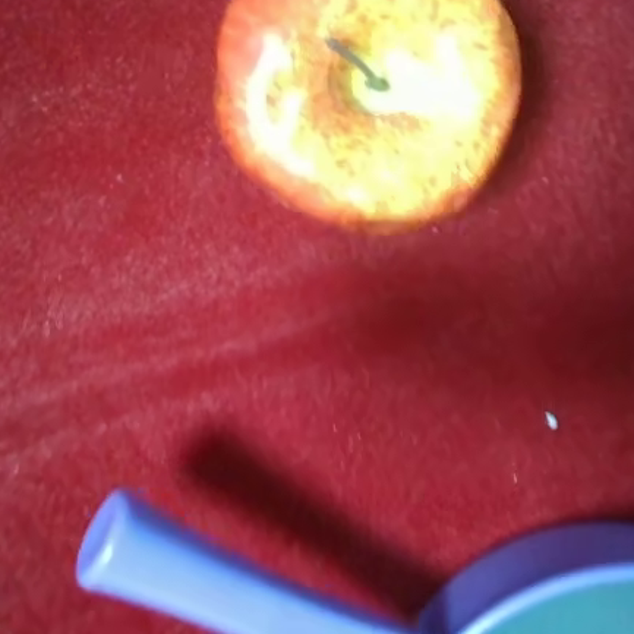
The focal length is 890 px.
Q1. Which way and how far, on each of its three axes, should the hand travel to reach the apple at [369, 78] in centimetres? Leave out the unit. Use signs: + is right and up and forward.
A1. +0.5, +4.2, +9.7

